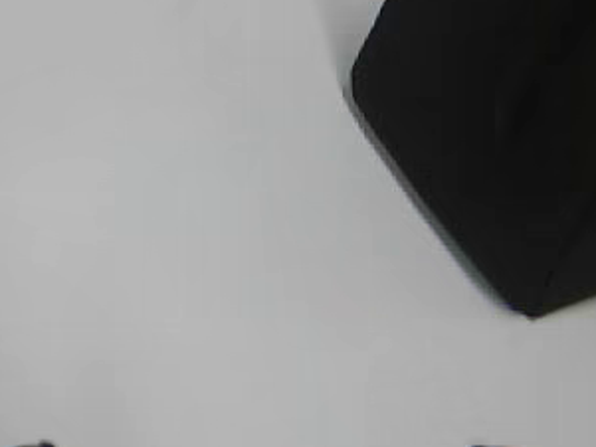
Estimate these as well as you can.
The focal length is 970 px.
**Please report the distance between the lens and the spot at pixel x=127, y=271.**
The depth is 36.4 centimeters.

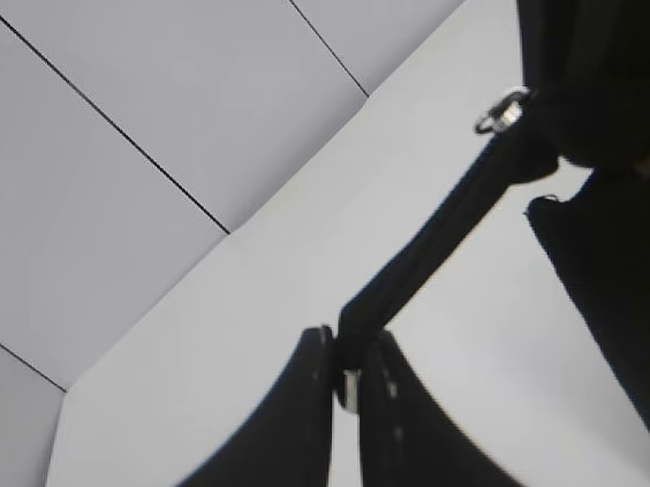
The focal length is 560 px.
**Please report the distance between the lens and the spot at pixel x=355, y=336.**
The depth is 10.9 centimeters.

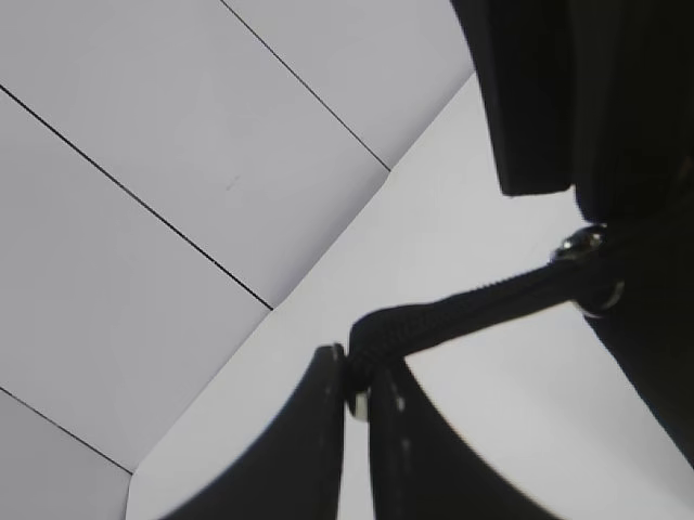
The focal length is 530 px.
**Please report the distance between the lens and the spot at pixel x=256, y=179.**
The depth is 77.8 centimeters.

